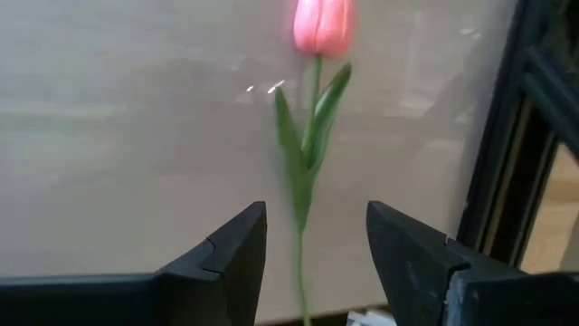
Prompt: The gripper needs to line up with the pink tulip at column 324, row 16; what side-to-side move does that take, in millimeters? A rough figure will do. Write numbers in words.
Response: Five millimetres to the right.

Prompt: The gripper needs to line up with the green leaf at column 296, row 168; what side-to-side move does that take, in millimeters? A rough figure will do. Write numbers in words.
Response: Ten millimetres to the left.

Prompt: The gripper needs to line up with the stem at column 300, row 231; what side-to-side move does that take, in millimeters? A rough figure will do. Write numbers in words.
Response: Seven millimetres to the left.

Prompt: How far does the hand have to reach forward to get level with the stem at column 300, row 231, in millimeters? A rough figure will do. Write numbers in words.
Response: Ninety millimetres.

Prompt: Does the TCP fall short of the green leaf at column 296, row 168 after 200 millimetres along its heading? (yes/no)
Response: No.

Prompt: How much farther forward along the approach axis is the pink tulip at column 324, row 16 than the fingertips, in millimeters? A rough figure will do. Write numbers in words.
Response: Eighty-three millimetres.

